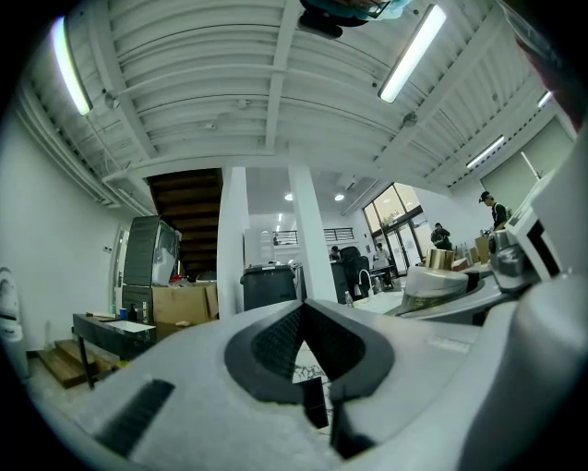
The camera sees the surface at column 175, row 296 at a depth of 88.9 centimetres.
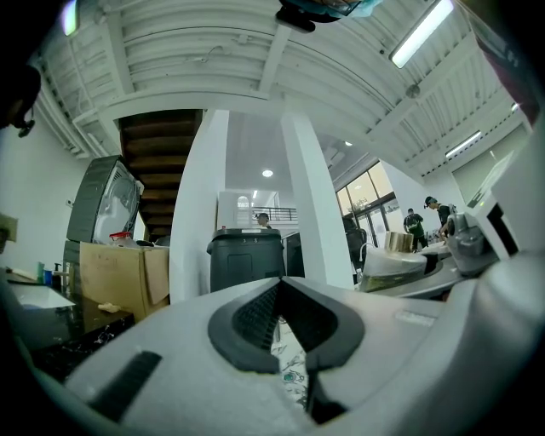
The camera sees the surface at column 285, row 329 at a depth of 45.6 centimetres.
